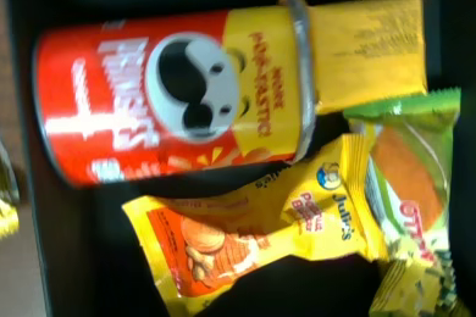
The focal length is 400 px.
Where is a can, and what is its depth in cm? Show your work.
Location: (167, 98)
Opposite edges: (38, 109), (300, 82)
Size in pixels = √((300 - 38)² + (109 - 82)²) = 263 px
Actual size ≈ 9.4 cm
Distance from the camera = focal length · actual size / size in pixels = 400 · 9.4 / 263 = 14.3 cm
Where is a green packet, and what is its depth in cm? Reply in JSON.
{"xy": [420, 312], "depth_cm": 18.6}
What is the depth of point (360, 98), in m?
0.19
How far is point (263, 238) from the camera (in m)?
0.17
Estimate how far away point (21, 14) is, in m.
0.14
